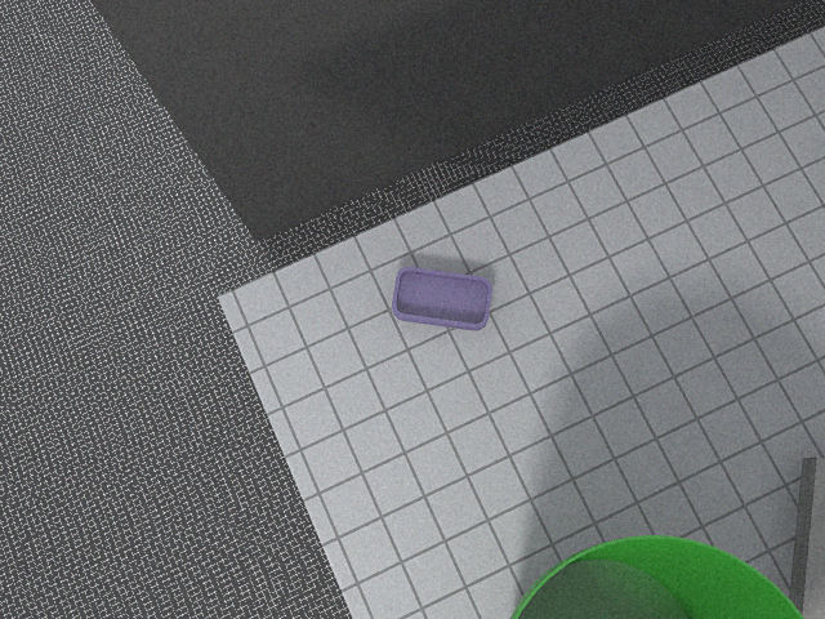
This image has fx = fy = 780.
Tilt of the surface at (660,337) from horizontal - 0 degrees
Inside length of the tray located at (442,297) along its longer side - 6 centimetres
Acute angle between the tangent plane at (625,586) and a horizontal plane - 0 degrees
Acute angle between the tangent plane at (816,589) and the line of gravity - 90 degrees
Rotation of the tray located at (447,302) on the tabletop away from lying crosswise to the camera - 8 degrees
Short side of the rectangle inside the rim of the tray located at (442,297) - 3 centimetres
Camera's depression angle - 77 degrees
